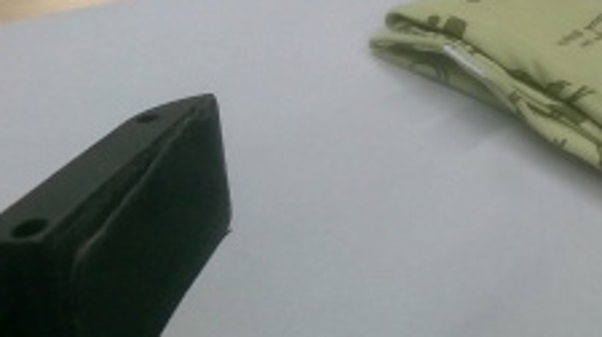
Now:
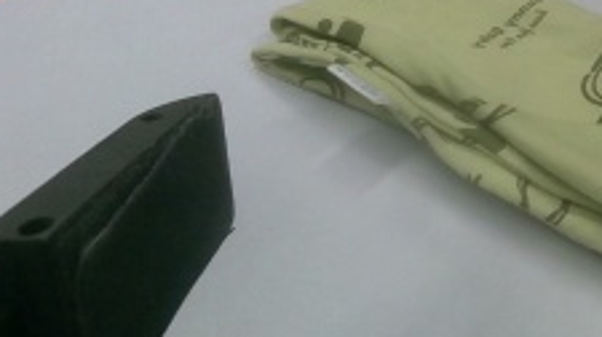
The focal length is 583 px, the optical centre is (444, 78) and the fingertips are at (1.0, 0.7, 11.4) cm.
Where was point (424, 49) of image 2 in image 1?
[516, 43]
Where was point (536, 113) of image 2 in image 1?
out of view
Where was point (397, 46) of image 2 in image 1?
[494, 39]
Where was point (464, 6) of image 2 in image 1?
[549, 12]
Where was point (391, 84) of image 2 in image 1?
[491, 67]
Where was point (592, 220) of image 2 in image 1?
out of view
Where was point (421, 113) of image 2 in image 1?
[515, 90]
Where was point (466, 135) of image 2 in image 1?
[553, 109]
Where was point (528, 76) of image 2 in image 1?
out of view
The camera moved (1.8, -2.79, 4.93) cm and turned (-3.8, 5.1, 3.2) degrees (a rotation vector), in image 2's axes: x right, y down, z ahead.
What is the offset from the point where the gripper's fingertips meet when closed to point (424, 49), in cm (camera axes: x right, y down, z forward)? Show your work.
Same point in image 1: (516, 43)
Lens distortion: small
Without the rotation = (516, 43) rotated by (3.8, -5.1, -3.2) degrees = (461, 2)
Shift in y = 2 − 49 = -47 px
Pixels from centre = 2 − 78 = -76 px
Depth = (focal length × move down − pixels from centre × move ahead) ÷ shift = (583 × (-2.79) − (-76) × 4.93) ÷ (-47) = (-1626.57 − (-374.68)) ÷ (-47) = -1251.89 ÷ (-47) = 26.6 cm
Right of the camera = (x − centre x) × depth ÷ focal length = (424 − 444) × 26.6 ÷ 583 = -0.9 cm
Down from the camera = (y − centre y) × depth ÷ focal length = (49 − 78) × 26.6 ÷ 583 = -1.3 cm
From the fingertips = (right, down, depth) − fingertips = (-0.9, -1.3, 26.6) − (1.0, 0.7, 11.4) = (-1.9, -2.0, 15.2) cm
Is that point where the fingertips would close? no
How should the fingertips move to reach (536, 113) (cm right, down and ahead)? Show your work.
Same point in image 1: out of view, so can't triangulate
Estimated depth ≈ 23.5 cm
Right of the camera = (x − centre x) × depth ÷ focal length = (536 − 444) × 23.5 ÷ 583 = 3.7 cm
Down from the camera = (y − centre y) × depth ÷ focal length = (113 − 78) × 23.5 ÷ 583 = 1.4 cm
From the fingertips = (right, down, depth) − fingertips = (3.7, 1.4, 23.5) − (1.0, 0.7, 11.4) = (2.7, 0.7, 12.1) cm
Is that point where the fingertips would close? no
